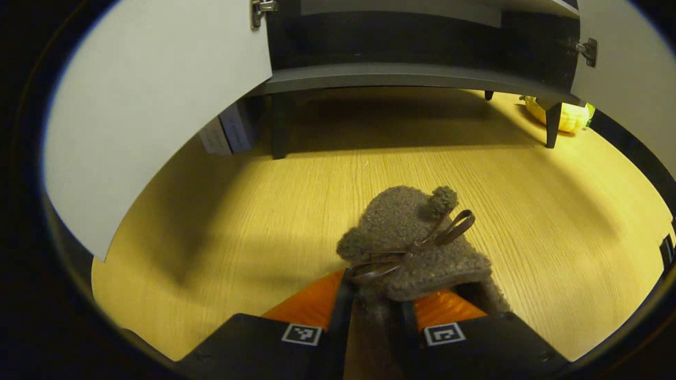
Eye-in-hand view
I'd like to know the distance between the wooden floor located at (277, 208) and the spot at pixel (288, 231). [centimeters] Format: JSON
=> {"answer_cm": 3.9}
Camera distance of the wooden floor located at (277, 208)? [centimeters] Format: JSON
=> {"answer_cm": 23.8}
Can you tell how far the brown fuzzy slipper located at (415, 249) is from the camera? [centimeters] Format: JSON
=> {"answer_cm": 11.8}
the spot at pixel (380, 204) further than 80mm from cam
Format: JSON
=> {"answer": true}
